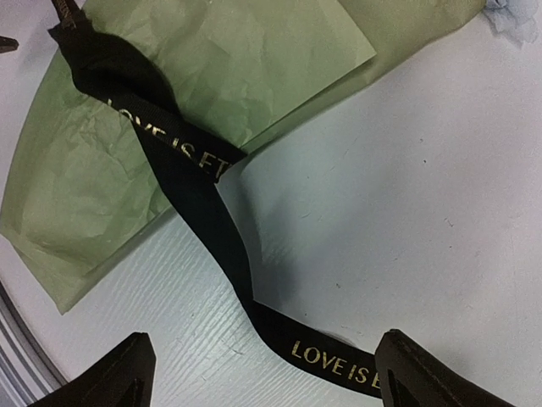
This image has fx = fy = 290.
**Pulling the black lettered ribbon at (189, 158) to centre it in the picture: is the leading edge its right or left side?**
right

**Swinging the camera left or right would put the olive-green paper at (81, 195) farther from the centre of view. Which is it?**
right

